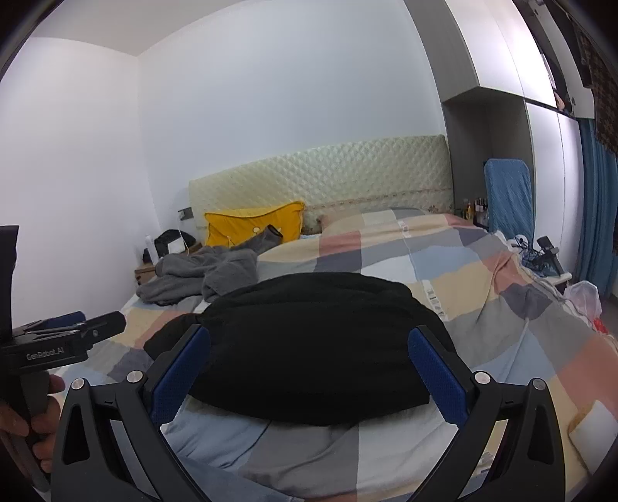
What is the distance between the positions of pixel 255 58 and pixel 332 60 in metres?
0.526

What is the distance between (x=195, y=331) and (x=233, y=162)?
5.242ft

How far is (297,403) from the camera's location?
11.49 inches

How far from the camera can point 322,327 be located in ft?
1.126

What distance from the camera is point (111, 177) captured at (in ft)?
3.983

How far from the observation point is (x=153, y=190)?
5.331ft

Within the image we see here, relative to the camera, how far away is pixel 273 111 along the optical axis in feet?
4.341

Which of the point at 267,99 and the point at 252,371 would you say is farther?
the point at 267,99

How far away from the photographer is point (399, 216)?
114.3 cm

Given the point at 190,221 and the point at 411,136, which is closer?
the point at 411,136

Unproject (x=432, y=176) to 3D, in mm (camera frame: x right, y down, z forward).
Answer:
(781, -502, 1263)

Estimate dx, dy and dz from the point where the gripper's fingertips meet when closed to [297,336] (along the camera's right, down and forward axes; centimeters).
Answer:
(-1.4, 7.9, 20.7)

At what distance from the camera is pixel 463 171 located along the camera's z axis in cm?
123.1

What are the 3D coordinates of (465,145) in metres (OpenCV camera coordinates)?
(1.033, -0.732, 1.166)

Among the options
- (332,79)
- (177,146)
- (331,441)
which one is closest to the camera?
(331,441)

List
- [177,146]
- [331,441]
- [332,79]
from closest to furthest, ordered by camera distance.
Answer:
[331,441]
[332,79]
[177,146]

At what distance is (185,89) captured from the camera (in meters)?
1.285

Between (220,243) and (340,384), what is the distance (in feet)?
4.088

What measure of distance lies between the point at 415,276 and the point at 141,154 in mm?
2107

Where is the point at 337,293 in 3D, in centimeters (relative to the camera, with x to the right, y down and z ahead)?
(5.6, 6.5, 42.3)

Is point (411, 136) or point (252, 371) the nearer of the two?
point (252, 371)

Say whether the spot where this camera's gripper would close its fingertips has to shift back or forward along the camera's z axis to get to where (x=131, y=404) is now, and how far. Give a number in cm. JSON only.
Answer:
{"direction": "back", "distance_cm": 7.9}

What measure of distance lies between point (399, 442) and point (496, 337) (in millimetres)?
310

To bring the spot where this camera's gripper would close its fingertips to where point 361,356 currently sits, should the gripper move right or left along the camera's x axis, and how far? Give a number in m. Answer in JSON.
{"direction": "right", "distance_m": 0.075}

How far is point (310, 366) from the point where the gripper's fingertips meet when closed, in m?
0.209

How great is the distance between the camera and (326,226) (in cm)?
127.5

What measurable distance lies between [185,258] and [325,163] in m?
0.942
